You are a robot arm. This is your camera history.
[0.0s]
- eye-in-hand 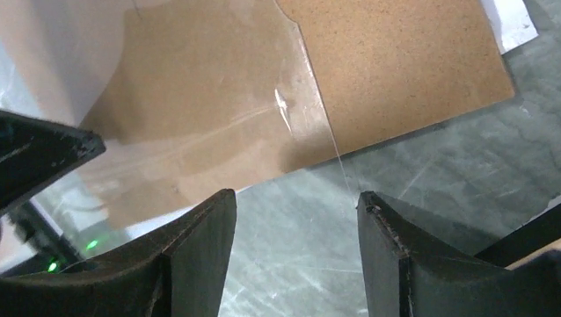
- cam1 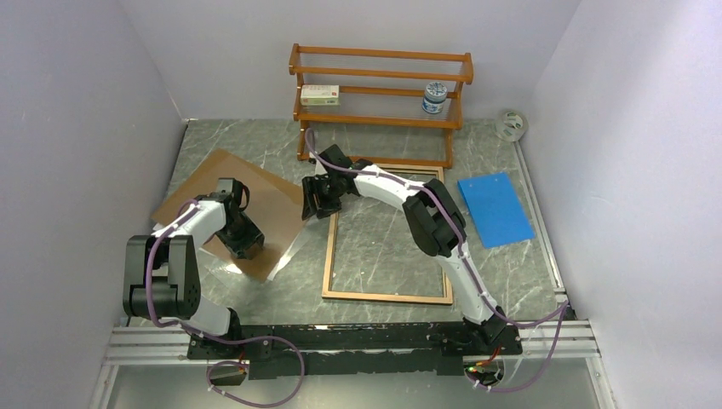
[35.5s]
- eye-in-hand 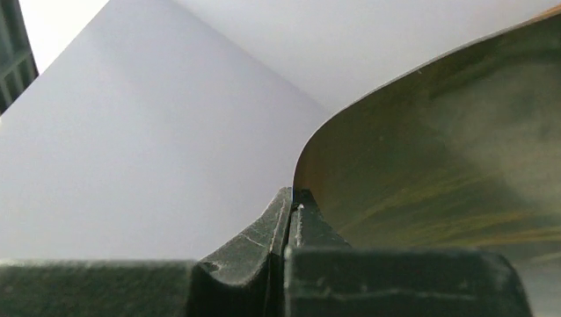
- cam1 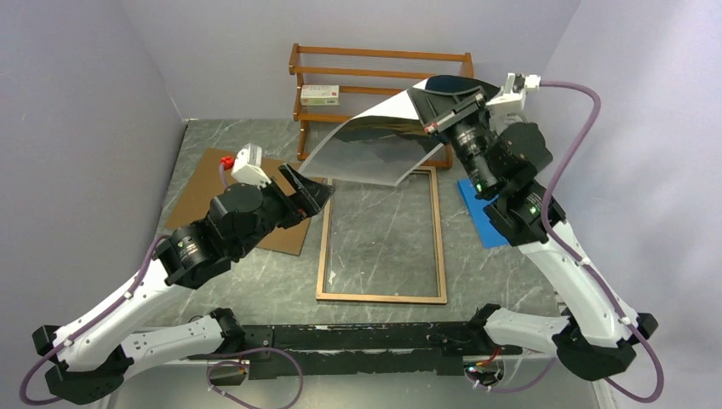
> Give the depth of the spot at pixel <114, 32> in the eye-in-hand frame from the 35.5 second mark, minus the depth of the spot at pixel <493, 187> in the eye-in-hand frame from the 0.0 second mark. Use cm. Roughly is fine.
72
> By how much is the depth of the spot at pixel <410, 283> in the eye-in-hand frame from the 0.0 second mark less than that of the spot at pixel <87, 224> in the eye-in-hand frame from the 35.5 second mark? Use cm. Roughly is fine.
67
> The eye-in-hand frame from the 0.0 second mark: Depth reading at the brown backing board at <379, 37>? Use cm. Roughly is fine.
12
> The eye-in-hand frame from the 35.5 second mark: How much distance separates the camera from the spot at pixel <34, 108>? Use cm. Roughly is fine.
75
